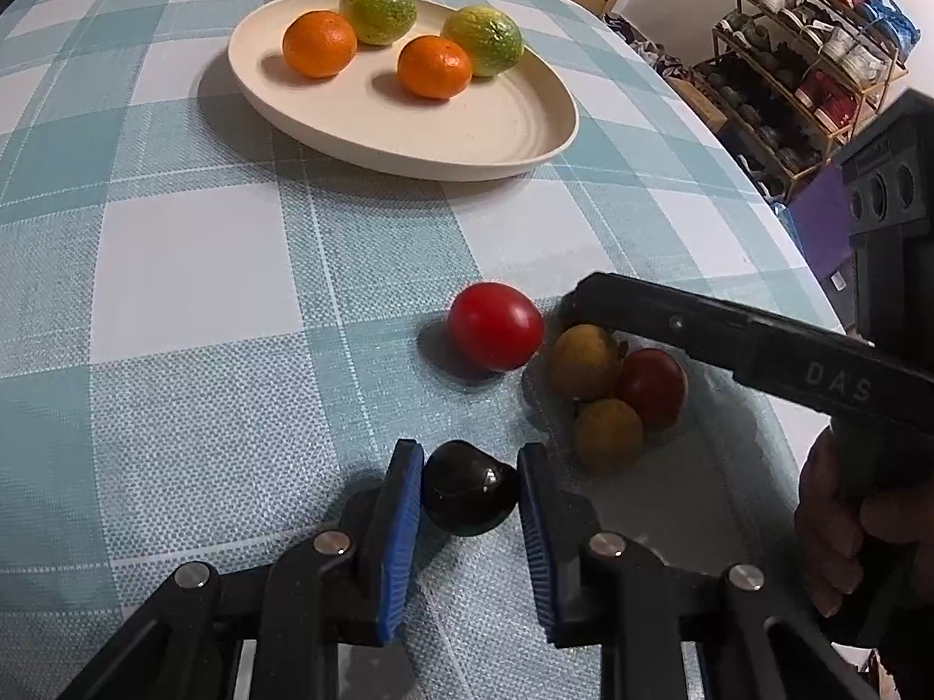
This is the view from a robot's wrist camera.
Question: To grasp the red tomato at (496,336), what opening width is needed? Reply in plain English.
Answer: Roughly 4 centimetres.

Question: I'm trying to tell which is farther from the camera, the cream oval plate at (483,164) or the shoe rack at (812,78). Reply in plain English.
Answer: My answer is the shoe rack.

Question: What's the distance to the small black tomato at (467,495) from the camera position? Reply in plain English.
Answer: About 12 centimetres.

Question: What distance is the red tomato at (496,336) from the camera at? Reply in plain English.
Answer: Approximately 16 centimetres.

